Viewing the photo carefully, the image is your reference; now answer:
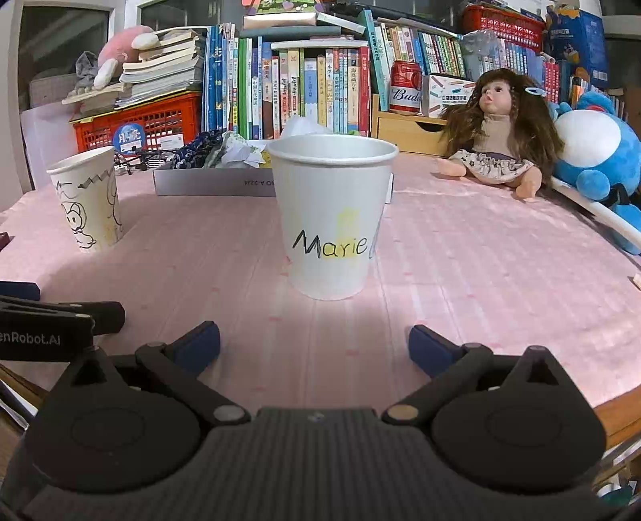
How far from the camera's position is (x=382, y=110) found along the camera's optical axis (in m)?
0.587

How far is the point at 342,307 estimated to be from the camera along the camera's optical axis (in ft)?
0.586

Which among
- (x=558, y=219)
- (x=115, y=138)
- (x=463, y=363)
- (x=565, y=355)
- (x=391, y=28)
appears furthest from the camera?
(x=115, y=138)

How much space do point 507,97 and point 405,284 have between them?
434 mm

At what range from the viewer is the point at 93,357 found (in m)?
0.068

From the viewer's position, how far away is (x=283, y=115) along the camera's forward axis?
0.602 meters

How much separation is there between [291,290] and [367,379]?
81 mm

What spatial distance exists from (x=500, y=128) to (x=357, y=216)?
0.432m

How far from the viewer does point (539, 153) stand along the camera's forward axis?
35.3 cm

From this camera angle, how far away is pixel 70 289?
18.1 centimetres

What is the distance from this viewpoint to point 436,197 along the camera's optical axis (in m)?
0.355

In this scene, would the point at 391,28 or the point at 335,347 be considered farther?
the point at 391,28

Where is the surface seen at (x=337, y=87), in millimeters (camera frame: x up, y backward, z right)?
(360, -570, 43)

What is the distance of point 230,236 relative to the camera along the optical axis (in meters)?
0.255

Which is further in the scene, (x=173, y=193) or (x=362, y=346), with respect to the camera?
(x=173, y=193)

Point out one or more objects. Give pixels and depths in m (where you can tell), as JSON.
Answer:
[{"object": "blue plush toy", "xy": [597, 156]}, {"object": "cartoon drawing", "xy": [74, 217], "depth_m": 0.209}, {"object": "flat grey box", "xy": [212, 182], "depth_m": 0.336}, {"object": "doll", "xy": [501, 132], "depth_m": 0.406}]

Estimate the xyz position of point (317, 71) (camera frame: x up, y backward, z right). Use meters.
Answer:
(0.399, -0.560, 0.000)

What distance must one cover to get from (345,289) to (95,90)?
2.332 ft
